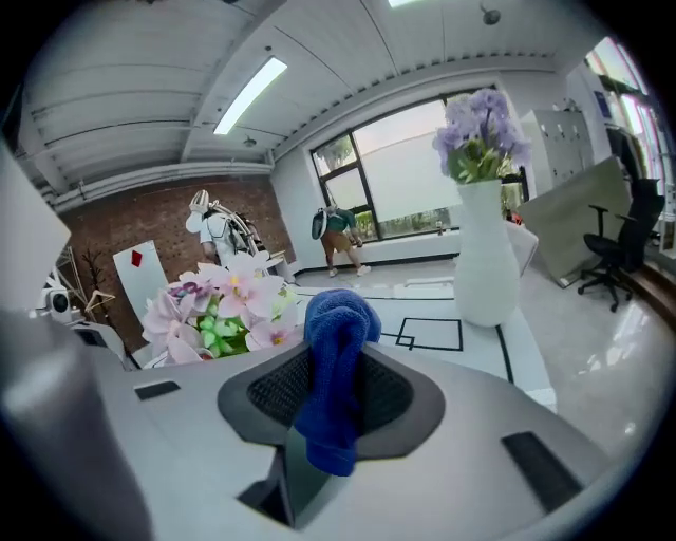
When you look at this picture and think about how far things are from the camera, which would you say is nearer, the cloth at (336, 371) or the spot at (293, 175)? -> The cloth at (336, 371)
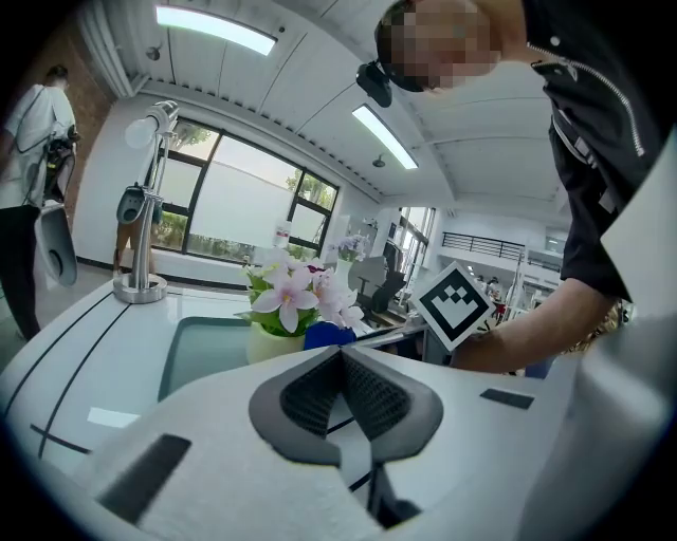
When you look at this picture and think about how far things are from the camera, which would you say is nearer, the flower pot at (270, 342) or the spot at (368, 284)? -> The flower pot at (270, 342)
